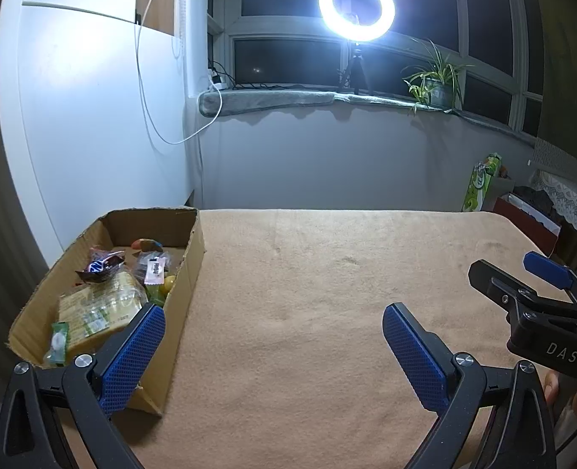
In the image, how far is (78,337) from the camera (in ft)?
0.553

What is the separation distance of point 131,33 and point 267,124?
19.70 inches

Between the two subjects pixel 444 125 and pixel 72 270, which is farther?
pixel 444 125

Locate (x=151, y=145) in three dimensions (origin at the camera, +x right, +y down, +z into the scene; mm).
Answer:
(-307, -200, 501)

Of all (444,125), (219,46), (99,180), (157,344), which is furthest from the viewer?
(219,46)

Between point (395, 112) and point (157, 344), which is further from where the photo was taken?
point (395, 112)

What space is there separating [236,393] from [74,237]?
28.7 cm

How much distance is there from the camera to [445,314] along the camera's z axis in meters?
0.261

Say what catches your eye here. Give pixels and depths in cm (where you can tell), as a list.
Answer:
- white cable (146, 108)
- white cabinet panel (101, 116): 30.1 cm
- cardboard box (190, 261): 27.0 cm
- snacks (109, 303): 20.1 cm

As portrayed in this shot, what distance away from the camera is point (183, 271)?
9.46 inches

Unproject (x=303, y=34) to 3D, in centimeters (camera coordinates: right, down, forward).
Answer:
(10.3, -114.0, 116.6)

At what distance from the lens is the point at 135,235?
34.1 cm

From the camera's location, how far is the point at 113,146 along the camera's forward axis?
352 mm

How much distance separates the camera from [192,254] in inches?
10.92

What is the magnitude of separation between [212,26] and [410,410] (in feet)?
4.691

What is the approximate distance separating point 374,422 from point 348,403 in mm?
30

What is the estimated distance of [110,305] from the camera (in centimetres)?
20.0

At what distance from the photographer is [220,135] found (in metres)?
0.762
